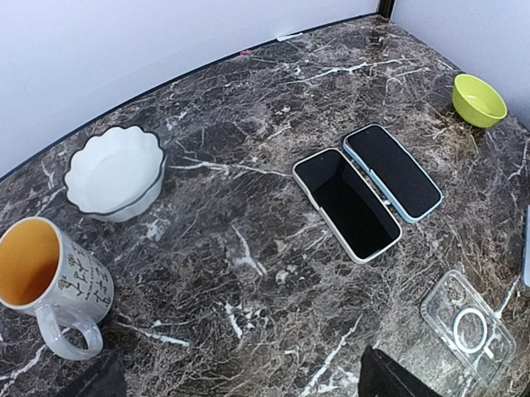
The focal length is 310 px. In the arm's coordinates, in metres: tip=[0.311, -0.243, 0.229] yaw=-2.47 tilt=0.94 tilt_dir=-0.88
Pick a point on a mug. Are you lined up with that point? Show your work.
Mug: pixel (44, 262)
Spot straight below the gripper: (250, 372)
Offset right in the image ≈ -0.210 m
Offset up in the image ≈ 0.094 m
Image right, in the arm's axes = (cos(yaw), sin(yaw)) = (cos(-2.47), sin(-2.47)) = (-0.783, -0.622)
Image up, in the arm's axes = (-sin(yaw), cos(yaw)) = (0.622, -0.783)
Move = offset right * image right + offset up * image up = -0.210 * (-0.783, -0.622) + 0.094 * (0.622, -0.783) = (0.223, 0.057) m
Target = tip + move = (0.311, -0.243) + (0.223, 0.057) = (0.534, -0.186) m
Distance to move = sqrt(0.223^2 + 0.057^2) = 0.230 m
Lined up (within 0.02 m)? 0.230 >= 0.02, so no
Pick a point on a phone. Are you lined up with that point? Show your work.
Phone: pixel (349, 206)
Spot straight below the gripper: (250, 372)
Offset right in the image ≈ 0.124 m
Offset up in the image ≈ 0.177 m
Image right, in the arm's axes = (cos(yaw), sin(yaw)) = (cos(-2.47), sin(-2.47)) = (-0.783, -0.622)
Image up, in the arm's axes = (-sin(yaw), cos(yaw)) = (0.622, -0.783)
Move = offset right * image right + offset up * image up = 0.124 * (-0.783, -0.622) + 0.177 * (0.622, -0.783) = (0.013, -0.216) m
Target = tip + move = (0.311, -0.243) + (0.013, -0.216) = (0.324, -0.459) m
Distance to move = sqrt(0.013^2 + (-0.216)^2) = 0.216 m
Lined up (within 0.02 m)? 0.216 >= 0.02, so no
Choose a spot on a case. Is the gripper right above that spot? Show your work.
Case: pixel (411, 220)
Spot straight below the gripper: (250, 372)
Offset right in the image ≈ 0.206 m
Offset up in the image ≈ 0.157 m
Image right, in the arm's axes = (cos(yaw), sin(yaw)) = (cos(-2.47), sin(-2.47)) = (-0.783, -0.622)
Image up, in the arm's axes = (-sin(yaw), cos(yaw)) = (0.622, -0.783)
Move = offset right * image right + offset up * image up = 0.206 * (-0.783, -0.622) + 0.157 * (0.622, -0.783) = (-0.064, -0.251) m
Target = tip + move = (0.311, -0.243) + (-0.064, -0.251) = (0.247, -0.494) m
Distance to move = sqrt((-0.064)^2 + (-0.251)^2) = 0.259 m
Lined up (within 0.02 m)? 0.259 >= 0.02, so no
